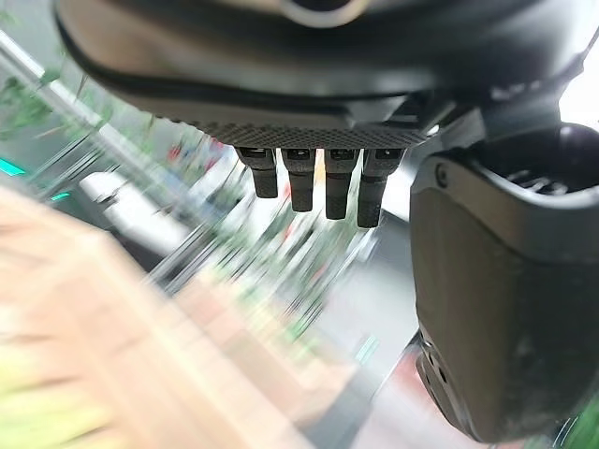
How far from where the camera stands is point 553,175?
54mm

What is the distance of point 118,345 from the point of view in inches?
12.92

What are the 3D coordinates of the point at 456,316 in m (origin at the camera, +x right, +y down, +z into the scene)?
(0.037, 0.021, 0.074)

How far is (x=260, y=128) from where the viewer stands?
0.241ft

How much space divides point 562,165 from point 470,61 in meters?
0.03

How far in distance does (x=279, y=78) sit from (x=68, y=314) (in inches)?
17.74

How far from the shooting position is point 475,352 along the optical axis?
74 mm

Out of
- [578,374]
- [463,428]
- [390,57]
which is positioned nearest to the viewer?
[390,57]

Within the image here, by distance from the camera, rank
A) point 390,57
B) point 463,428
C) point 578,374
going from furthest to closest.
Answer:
1. point 463,428
2. point 578,374
3. point 390,57

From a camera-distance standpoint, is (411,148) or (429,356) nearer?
(411,148)

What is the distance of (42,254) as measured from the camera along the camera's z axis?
1.147 feet

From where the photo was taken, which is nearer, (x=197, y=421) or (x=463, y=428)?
(x=463, y=428)

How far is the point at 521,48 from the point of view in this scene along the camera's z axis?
0.04m

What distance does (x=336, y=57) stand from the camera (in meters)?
0.05

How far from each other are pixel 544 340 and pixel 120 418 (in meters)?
0.38

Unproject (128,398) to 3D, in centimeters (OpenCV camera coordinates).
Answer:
(-19.6, 17.4, 29.9)

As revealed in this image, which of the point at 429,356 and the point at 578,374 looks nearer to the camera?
the point at 578,374

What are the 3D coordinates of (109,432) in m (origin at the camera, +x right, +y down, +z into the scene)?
(-0.207, 0.200, 0.284)

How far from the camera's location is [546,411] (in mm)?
76

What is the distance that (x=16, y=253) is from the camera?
1.078 ft

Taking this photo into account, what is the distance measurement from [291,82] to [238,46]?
1.0 cm
